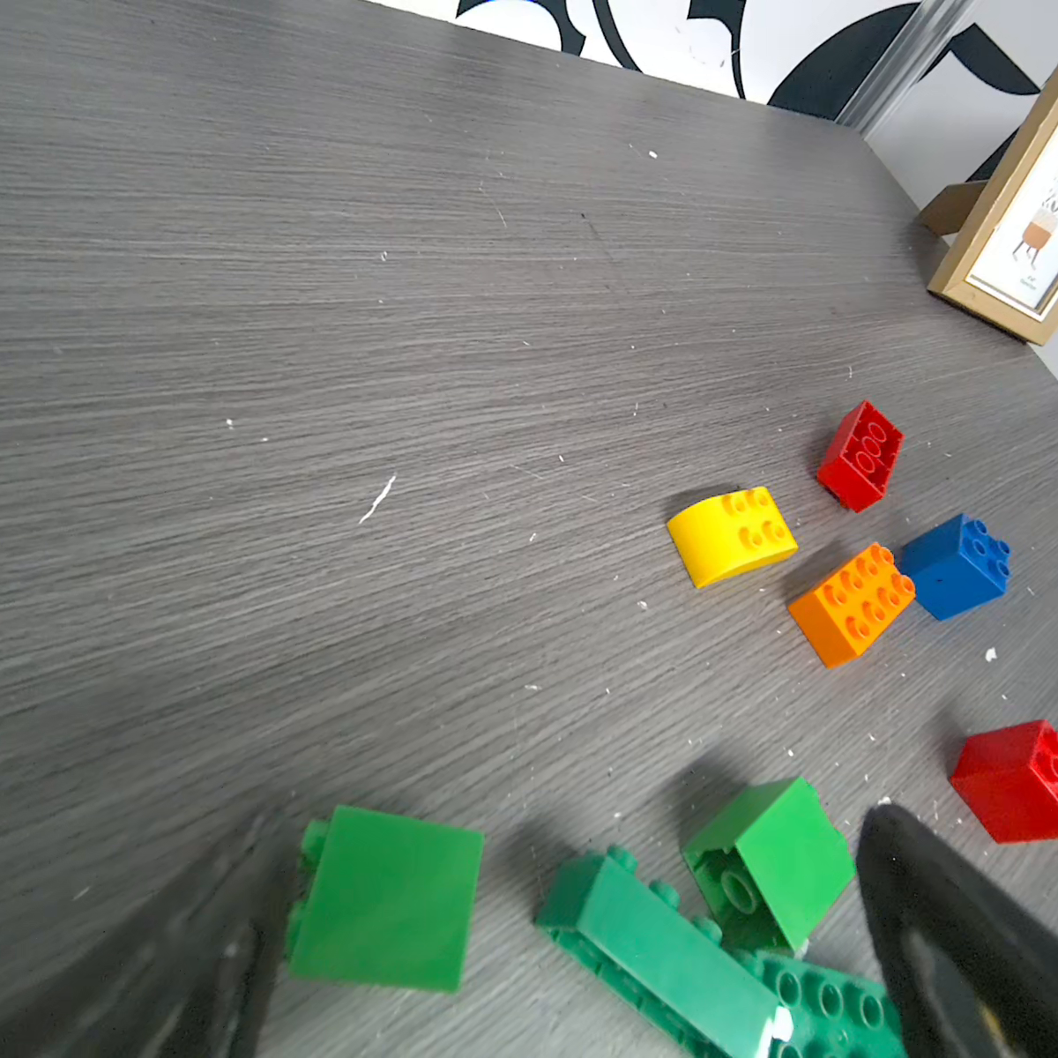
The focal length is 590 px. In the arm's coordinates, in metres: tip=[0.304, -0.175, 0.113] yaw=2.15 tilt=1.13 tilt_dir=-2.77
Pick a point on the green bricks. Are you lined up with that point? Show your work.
Green bricks: at (386, 897)
Where the gripper would land if lowered straight down: (455, 882)
Gap right in the image ≈ -0.016 m
Gap up in the image ≈ -0.004 m
Image right, in the arm's axes = (cos(yaw), sin(yaw)) = (cos(2.15), sin(2.15)) = (-0.547, 0.837)
Image up, in the arm's axes = (-sin(yaw), cos(yaw)) = (-0.837, -0.547)
Move = gap right * image right + gap up * image up = -0.016 * (-0.547, 0.837) + (-0.004) * (-0.837, -0.547) = (0.012, -0.011) m
Goal = tip + move = (0.304, -0.175) + (0.012, -0.011) = (0.316, -0.186) m
Length of the move = sqrt(0.012^2 + (-0.011)^2) = 0.016 m
Lined up (within 0.02 m)? 0.016 < 0.02, so yes
